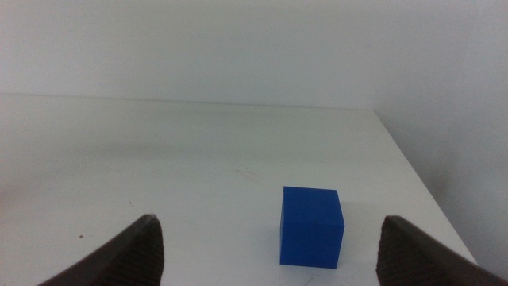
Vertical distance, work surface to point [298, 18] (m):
0.150
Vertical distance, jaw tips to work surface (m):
0.156
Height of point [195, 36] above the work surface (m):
0.115
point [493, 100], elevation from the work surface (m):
0.062
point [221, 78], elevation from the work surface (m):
0.046
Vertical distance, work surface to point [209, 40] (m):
0.110
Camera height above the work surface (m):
0.239
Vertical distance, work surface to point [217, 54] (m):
0.087
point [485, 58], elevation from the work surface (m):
0.111
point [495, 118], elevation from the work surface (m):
0.042
